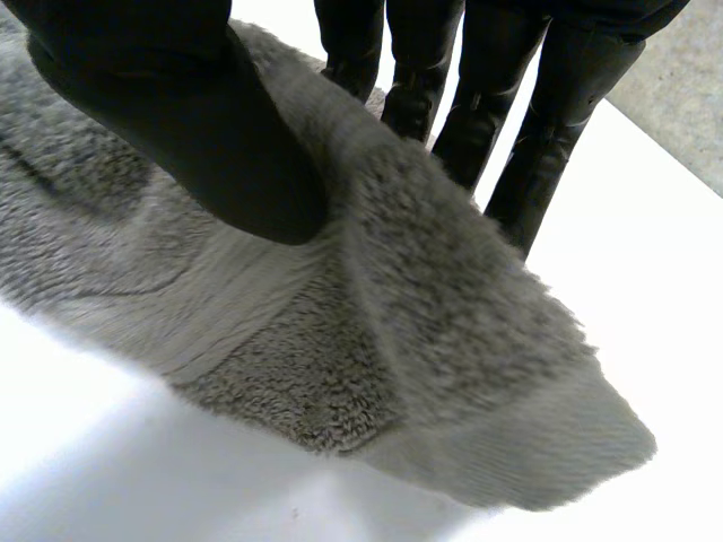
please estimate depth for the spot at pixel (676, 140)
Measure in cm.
56.4 cm
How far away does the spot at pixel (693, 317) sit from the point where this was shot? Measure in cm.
39.5 cm
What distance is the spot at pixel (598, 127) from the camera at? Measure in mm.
534 mm
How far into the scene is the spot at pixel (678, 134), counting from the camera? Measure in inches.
22.1 in
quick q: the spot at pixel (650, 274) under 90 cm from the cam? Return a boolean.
True
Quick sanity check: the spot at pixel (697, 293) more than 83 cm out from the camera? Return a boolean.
False
